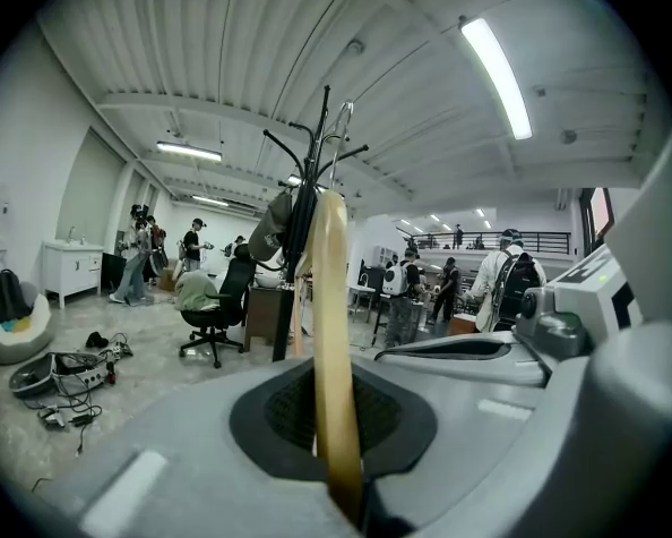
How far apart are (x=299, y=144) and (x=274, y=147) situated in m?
0.49

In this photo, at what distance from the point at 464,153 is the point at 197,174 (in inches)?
218.86

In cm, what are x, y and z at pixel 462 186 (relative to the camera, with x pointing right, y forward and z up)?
(232.1, 260.2, 151.6)

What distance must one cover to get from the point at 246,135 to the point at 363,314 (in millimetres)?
4449

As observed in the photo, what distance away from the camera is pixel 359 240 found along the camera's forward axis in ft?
15.27

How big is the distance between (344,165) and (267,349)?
10.206 ft

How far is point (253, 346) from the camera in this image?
6.106 feet

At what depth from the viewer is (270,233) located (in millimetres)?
568

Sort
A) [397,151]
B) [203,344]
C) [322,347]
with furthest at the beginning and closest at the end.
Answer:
[397,151], [203,344], [322,347]

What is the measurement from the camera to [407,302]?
9.157 feet

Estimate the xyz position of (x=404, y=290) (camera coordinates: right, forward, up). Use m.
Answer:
(1.117, 2.688, -0.347)

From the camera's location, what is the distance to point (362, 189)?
3568mm

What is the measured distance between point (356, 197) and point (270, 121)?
2.60 metres

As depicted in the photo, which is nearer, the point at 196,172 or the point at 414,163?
the point at 414,163

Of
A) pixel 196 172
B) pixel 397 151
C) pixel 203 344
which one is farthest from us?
pixel 196 172

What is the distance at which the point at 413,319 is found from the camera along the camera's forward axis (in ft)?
9.30

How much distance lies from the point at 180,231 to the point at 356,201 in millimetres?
5321

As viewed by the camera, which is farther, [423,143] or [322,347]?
[423,143]

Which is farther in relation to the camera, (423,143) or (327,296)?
(423,143)

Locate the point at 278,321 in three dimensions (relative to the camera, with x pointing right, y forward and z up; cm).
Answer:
(-20.7, 58.6, -19.0)

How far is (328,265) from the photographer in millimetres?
97

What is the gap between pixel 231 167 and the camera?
123.04 inches

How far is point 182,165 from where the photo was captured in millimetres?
2656
